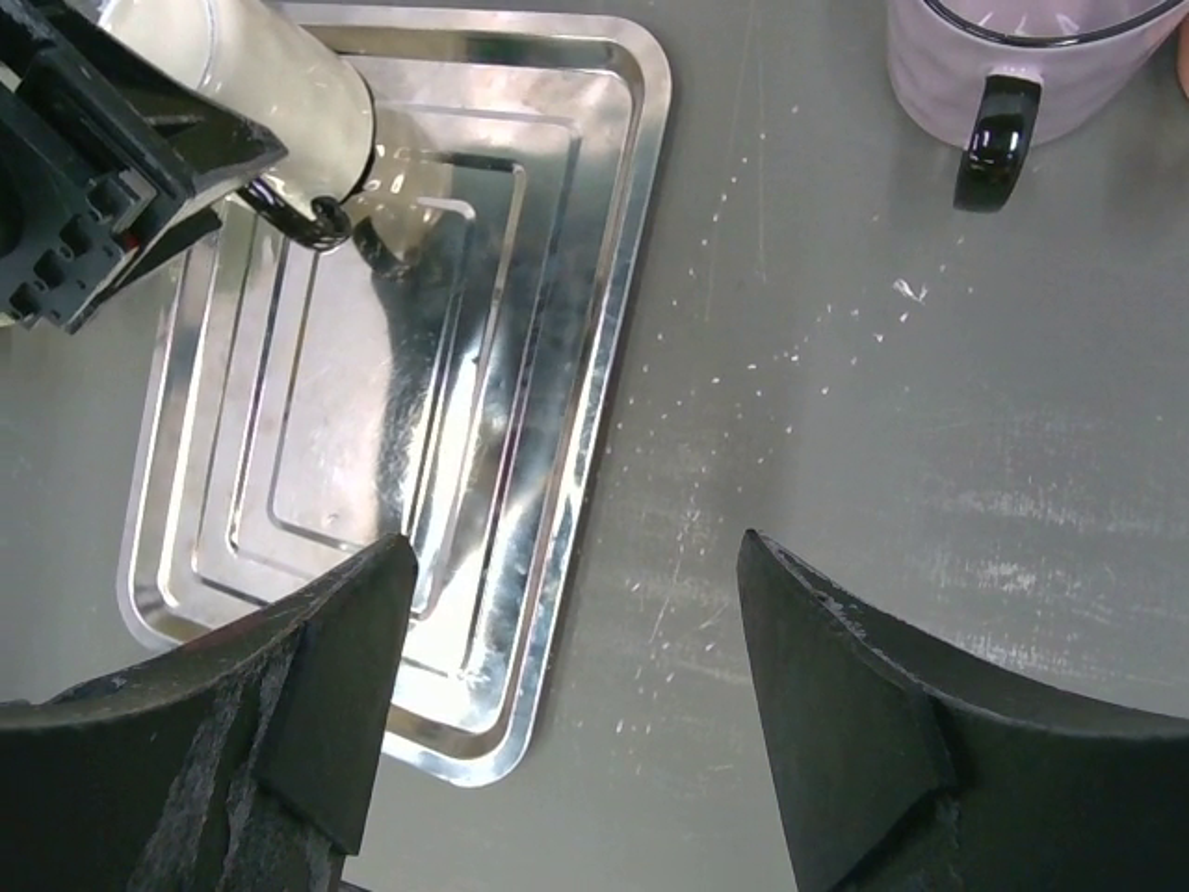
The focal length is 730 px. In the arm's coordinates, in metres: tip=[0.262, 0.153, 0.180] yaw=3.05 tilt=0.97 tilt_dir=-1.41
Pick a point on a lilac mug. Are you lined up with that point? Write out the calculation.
Lilac mug: pixel (996, 75)
Where the gripper would land, going straight down: (715, 521)
Offset right in the picture ≈ 0.096 m
Offset up in the picture ≈ 0.134 m
Picture right, in the arm's axes = (cos(yaw), sin(yaw)) = (cos(3.05), sin(3.05)) = (-0.996, 0.091)
Picture up, in the arm's axes = (-sin(yaw), cos(yaw)) = (-0.091, -0.996)
Move = offset right × picture right + offset up × picture up = 0.096 × (-0.996, 0.091) + 0.134 × (-0.091, -0.996) = (-0.108, -0.125) m
Target = tip + move = (0.262, 0.153) + (-0.108, -0.125) = (0.154, 0.028) m
Distance to move = √((-0.108)² + (-0.125)²) = 0.165 m
Lined up (within 0.02 m)? 0.165 ≥ 0.02, so no
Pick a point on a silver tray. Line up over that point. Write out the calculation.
Silver tray: pixel (340, 398)
Where the gripper would land, going straight down: (715, 521)
Offset right in the picture ≈ -0.185 m
Offset up in the picture ≈ 0.057 m
Picture right, in the arm's axes = (cos(yaw), sin(yaw)) = (cos(3.05), sin(3.05)) = (-0.996, 0.091)
Picture up, in the arm's axes = (-sin(yaw), cos(yaw)) = (-0.091, -0.996)
Move = offset right × picture right + offset up × picture up = -0.185 × (-0.996, 0.091) + 0.057 × (-0.091, -0.996) = (0.179, -0.074) m
Target = tip + move = (0.262, 0.153) + (0.179, -0.074) = (0.441, 0.079) m
Distance to move = √(0.179² + (-0.074)²) = 0.194 m
Lined up to begin with (within 0.02 m)? 0.194 ≥ 0.02, so no
